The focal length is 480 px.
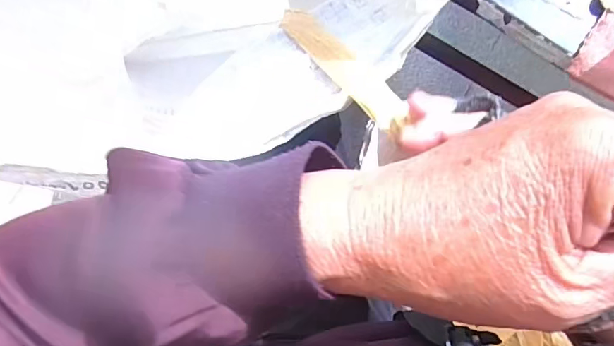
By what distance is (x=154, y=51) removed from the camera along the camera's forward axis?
2.952 feet

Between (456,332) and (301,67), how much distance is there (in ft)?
0.725

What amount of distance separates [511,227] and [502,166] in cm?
1.7

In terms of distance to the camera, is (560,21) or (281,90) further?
(560,21)

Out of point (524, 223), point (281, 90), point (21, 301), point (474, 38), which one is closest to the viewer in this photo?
point (524, 223)

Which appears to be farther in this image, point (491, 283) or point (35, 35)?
point (35, 35)

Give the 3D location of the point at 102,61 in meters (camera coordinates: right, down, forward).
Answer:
(-0.222, -0.122, 0.533)

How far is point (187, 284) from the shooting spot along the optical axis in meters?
0.171

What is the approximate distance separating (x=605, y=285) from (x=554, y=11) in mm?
390

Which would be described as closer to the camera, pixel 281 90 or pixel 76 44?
pixel 281 90

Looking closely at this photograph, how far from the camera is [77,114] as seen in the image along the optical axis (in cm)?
51.4

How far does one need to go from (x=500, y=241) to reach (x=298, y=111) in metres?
0.246

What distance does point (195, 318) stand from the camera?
172 mm

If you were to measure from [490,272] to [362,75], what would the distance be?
0.790 ft

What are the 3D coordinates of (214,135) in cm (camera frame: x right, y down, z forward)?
(-7.0, -2.8, 36.5)

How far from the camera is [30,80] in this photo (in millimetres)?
451

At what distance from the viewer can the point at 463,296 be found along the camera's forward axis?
0.459 ft

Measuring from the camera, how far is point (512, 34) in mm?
455

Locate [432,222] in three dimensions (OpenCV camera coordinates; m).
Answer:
(0.037, 0.015, 0.142)

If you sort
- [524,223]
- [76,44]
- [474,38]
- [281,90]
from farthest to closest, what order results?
[474,38], [76,44], [281,90], [524,223]

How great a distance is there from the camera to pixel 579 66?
16.90 inches

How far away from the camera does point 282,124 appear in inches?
14.13

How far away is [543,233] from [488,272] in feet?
0.060
